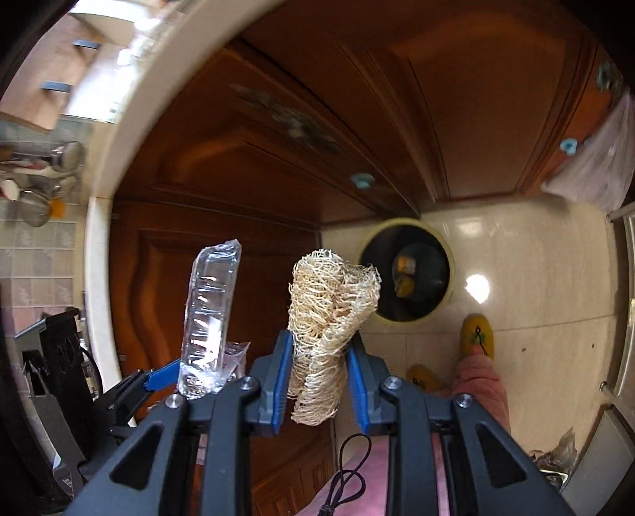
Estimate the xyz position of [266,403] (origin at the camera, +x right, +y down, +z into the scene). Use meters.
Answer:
(-0.017, 0.043, 0.071)

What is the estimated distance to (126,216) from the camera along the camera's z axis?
318 mm

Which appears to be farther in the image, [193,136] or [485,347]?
[485,347]

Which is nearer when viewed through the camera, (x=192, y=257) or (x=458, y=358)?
(x=192, y=257)

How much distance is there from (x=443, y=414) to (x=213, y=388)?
6.14 inches

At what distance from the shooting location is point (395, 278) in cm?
73.1

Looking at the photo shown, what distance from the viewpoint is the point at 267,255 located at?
2.122 feet

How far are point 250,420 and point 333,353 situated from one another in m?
0.055

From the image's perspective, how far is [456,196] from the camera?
1.654 ft

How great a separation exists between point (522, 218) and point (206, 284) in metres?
0.803

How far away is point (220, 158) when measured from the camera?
0.274m

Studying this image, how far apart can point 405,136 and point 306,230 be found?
1.836 feet

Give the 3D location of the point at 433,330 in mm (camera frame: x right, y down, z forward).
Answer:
(361, 182, 687)

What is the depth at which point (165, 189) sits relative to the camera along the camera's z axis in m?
0.335

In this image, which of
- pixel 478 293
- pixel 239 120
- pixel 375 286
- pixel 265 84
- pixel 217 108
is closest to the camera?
pixel 375 286

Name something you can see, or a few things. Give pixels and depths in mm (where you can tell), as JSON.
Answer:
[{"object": "plastic bag", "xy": [595, 170]}, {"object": "round trash bin", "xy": [408, 270], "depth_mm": 693}, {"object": "tan loofah scrubber", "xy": [326, 317], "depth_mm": 113}, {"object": "cream floor tiles", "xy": [535, 278]}]

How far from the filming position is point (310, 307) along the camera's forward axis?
0.379 ft

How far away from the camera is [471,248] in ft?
2.048
